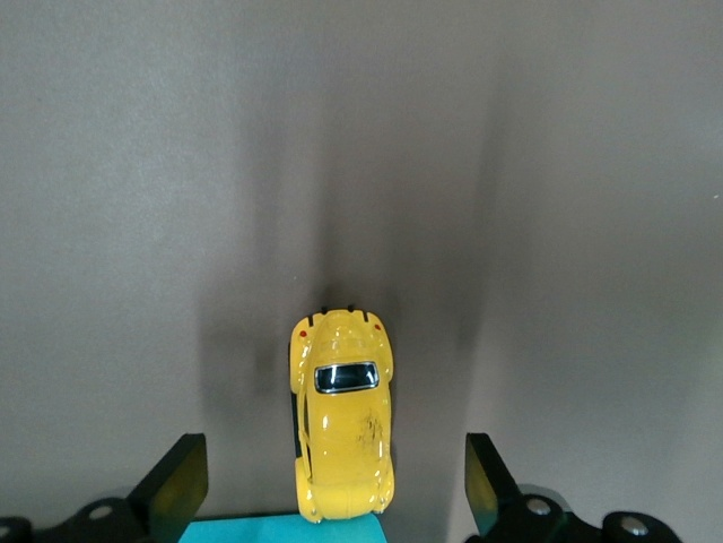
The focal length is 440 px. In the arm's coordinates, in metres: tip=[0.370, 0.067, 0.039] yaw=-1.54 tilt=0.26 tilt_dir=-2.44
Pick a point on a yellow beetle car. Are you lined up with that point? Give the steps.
Yellow beetle car: pixel (340, 351)
Where the gripper would land: (332, 413)
Gap right in the image ≈ 0.005 m
Gap up in the image ≈ 0.024 m
Image right, in the arm's axes = (cos(yaw), sin(yaw)) = (cos(-1.54), sin(-1.54)) = (0.031, -1.000)
Image up, in the arm's axes = (-sin(yaw), cos(yaw)) = (1.000, 0.031)
Move = gap right · image right + gap up · image up = 0.005 · (0.031, -1.000) + 0.024 · (1.000, 0.031) = (0.024, -0.004) m
Target = tip + move = (0.370, 0.067) + (0.024, -0.004) = (0.394, 0.063) m
Length of the move = √(0.024² + (-0.004)²) = 0.024 m
Lined up (within 0.02 m)? 0.024 ≥ 0.02, so no
